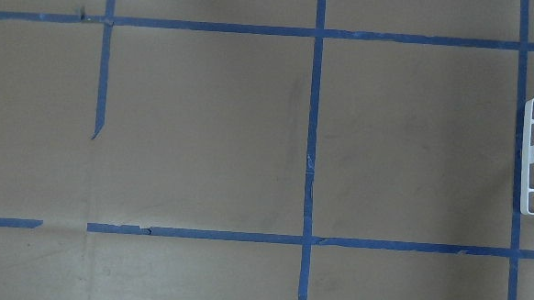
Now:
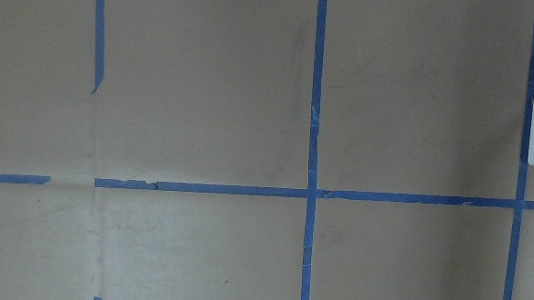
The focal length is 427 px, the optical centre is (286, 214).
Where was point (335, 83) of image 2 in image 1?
[329, 132]
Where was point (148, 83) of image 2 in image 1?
[147, 130]
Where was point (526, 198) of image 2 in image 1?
[521, 247]
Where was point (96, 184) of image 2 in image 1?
[89, 229]
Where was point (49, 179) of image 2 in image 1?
[41, 223]
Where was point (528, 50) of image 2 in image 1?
[514, 105]
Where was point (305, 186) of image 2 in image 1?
[300, 233]
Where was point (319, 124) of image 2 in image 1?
[314, 172]
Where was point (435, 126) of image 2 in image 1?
[428, 175]
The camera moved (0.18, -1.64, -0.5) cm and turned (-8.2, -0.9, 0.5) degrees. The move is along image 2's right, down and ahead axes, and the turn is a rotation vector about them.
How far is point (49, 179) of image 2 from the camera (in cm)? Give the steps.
Match in image 1: (41, 223)
Lens distortion: small
With the camera's turn undone = (41, 223) rotated by (8.2, 0.9, -0.5) degrees = (48, 164)
Shift in y = 164 - 179 = -15 px
Pixels from centre = 164 - 214 = -50 px
Depth = (focal length * move down - pixels from centre * move ahead) / shift = (427 * (-1.64) - (-50) * (-0.5)) / (-15) = (-700.28 - 25) / (-15) = -725.28 / (-15) = 48.4 cm
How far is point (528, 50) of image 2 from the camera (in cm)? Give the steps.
Match in image 1: (514, 105)
Lens distortion: small
With the camera's turn undone = (514, 105) rotated by (8.2, 0.9, -0.5) degrees = (533, 33)
Shift in y = 33 - 50 = -17 px
Pixels from centre = 33 - 214 = -181 px
Depth = (focal length * move down - pixels from centre * move ahead) / shift = (427 * (-1.64) - (-181) * (-0.5)) / (-17) = (-700.28 - 90.5) / (-17) = -790.78 / (-17) = 46.5 cm
